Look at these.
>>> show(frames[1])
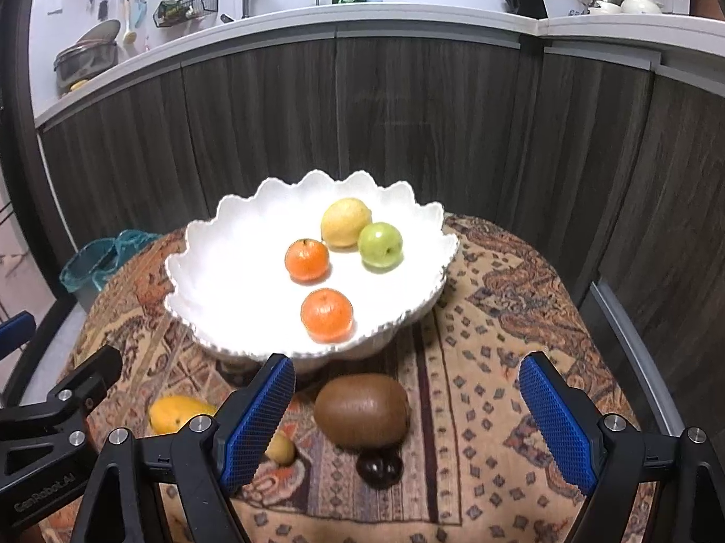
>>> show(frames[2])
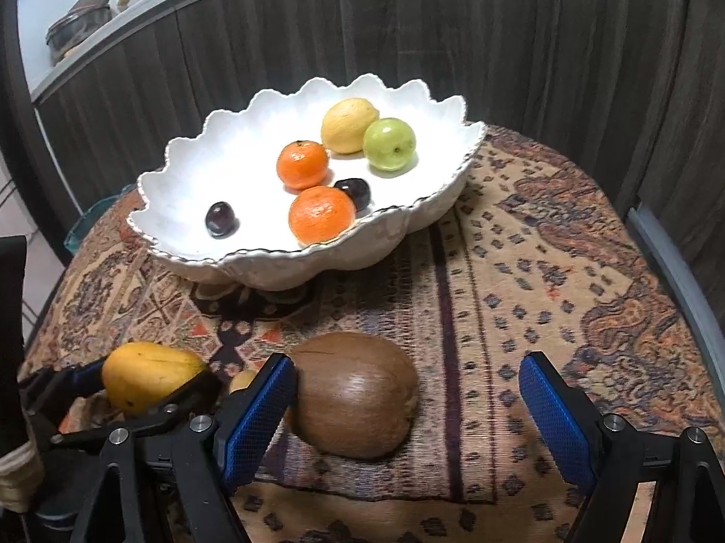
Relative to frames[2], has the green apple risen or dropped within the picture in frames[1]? Dropped
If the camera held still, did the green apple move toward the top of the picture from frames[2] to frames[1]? No
